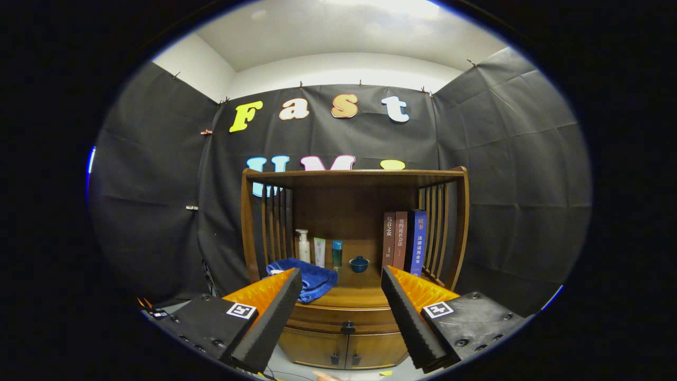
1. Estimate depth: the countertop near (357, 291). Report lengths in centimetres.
43.6 cm
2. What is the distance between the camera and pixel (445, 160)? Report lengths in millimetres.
1170 mm
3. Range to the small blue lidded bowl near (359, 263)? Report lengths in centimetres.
57.4 cm
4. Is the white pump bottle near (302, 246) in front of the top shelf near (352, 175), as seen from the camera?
no
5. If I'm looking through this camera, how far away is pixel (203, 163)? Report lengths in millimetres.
1097 mm
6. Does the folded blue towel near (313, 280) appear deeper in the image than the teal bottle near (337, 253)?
no
